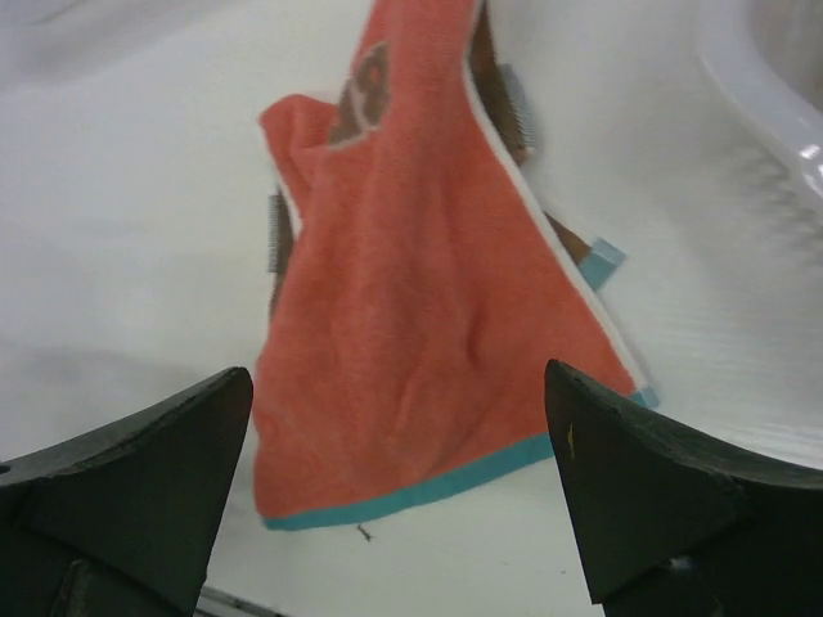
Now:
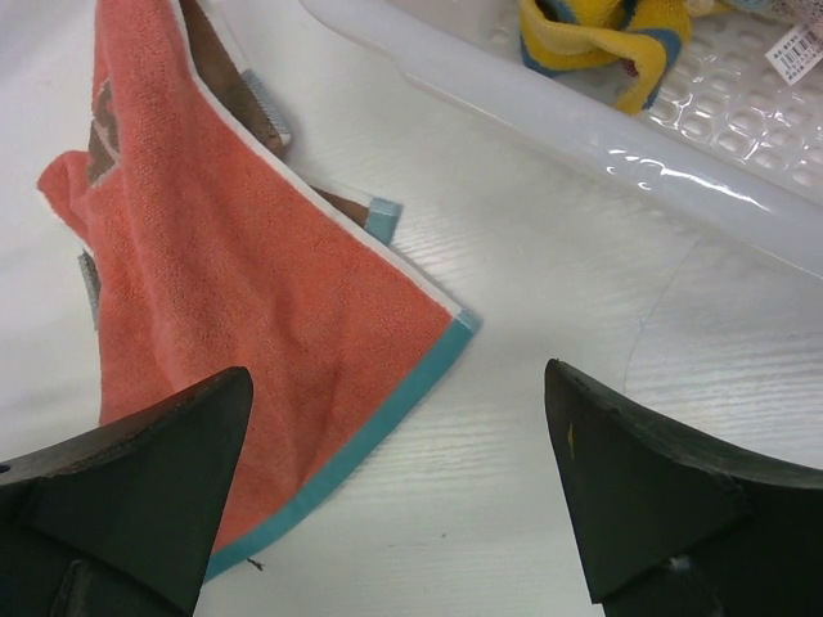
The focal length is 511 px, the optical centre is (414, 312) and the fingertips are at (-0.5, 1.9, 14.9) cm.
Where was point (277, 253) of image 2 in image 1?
[484, 266]
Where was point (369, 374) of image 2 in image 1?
[529, 407]
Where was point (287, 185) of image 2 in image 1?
[519, 202]
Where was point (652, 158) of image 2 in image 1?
out of view
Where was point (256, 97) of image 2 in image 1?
[510, 96]
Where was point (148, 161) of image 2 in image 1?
[409, 150]
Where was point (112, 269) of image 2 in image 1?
[325, 235]
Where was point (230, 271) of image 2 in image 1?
[441, 274]
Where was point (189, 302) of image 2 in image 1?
[398, 296]
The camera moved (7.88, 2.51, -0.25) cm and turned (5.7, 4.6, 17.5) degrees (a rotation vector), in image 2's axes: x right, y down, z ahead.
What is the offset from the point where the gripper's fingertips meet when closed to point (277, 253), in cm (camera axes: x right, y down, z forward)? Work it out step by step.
In image 1: (484, 266)
Lens distortion: small
With the camera's turn undone = (484, 266) rotated by (-5.7, -4.6, -17.5) degrees = (434, 304)
Parallax in x = 434 - 277 = 157 px
Pixels from centre = 434 - 414 = 20 px
Depth = (focal length · move right - pixels from centre · move ahead) / parallax = (511 · 7.88 - 20 · (-0.25)) / 157 = (4026.68 - (-5)) / 157 = 4031.68 / 157 = 25.7 cm
Right of the camera = (x - centre x) · depth / focal length = (277 - 414) · 25.7 / 511 = -6.9 cm
Down from the camera = (y - centre y) · depth / focal length = (253 - 312) · 25.7 / 511 = -3.0 cm
From the fingertips = (right, down, depth) - fingertips = (-6.9, -3.0, 25.7) - (-0.5, 1.9, 14.9) = (-6.4, -4.9, 10.8) cm
Between the fingers? no
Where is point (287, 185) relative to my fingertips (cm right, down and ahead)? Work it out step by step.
In image 1: (519, 202)
Lens distortion: small
With the camera's turn undone = (519, 202) rotated by (-5.7, -4.6, -17.5) degrees = (447, 235)
Parallax in x = 447 - 287 = 160 px
Pixels from centre = 447 - 414 = 33 px
Depth = (focal length · move right - pixels from centre · move ahead) / parallax = (511 · 7.88 - 33 · (-0.25)) / 160 = (4026.68 - (-8.25)) / 160 = 4034.93 / 160 = 25.2 cm
Right of the camera = (x - centre x) · depth / focal length = (287 - 414) · 25.2 / 511 = -6.3 cm
Down from the camera = (y - centre y) · depth / focal length = (185 - 312) · 25.2 / 511 = -6.3 cm
From the fingertips = (right, down, depth) - fingertips = (-6.3, -6.3, 25.2) - (-0.5, 1.9, 14.9) = (-5.8, -8.2, 10.3) cm
Between the fingers? no
